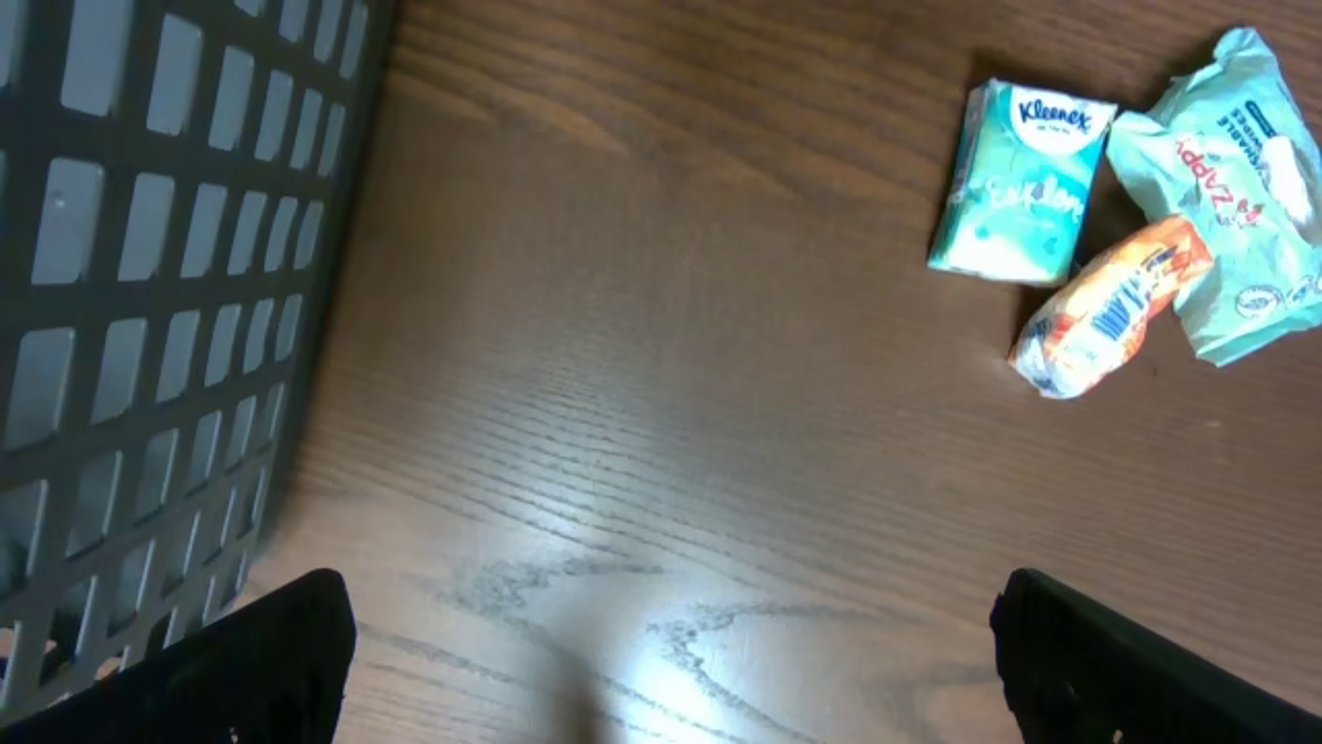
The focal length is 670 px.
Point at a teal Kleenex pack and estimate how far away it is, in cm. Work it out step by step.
Location: (1035, 131)
Endpoints: (999, 279), (1045, 92)
Size in pixels = sqrt((1045 - 999)^2 + (279 - 92)^2) = 193 px
Real size ≈ 7.2 cm
Distance from the camera = focal length * real size / size in pixels = 670 * 7.2 / 193 = 25.0 cm
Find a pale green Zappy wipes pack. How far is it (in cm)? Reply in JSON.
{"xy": [1213, 156], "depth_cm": 25.3}
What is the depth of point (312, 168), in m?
0.236
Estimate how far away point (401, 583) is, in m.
0.319
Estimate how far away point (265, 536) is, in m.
0.306
